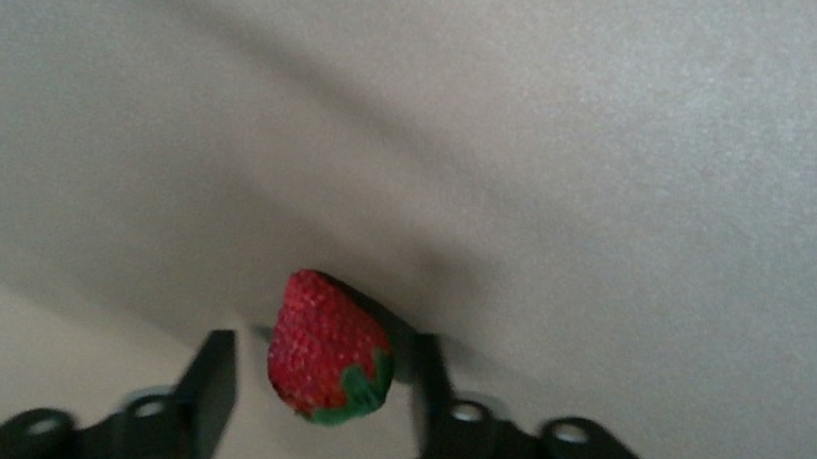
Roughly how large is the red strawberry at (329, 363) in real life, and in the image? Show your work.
Physical size ≈ 3.0 cm
Edges: (313, 420), (349, 299)
Size in pixels = sqrt((349 - 313)^2 + (420 - 299)^2) = 126 px
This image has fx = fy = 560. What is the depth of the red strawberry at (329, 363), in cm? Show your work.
Distance from the camera = focal length * physical size / size in pixels = 560 * 3.0 / 126 = 13.3 cm
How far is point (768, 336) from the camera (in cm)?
13.7
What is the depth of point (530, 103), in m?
0.130
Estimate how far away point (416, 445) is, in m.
0.162
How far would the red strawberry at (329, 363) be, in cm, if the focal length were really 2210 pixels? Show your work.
Distance from the camera = focal length * physical size / size in pixels = 2210 * 3.0 / 126 = 52.6 cm
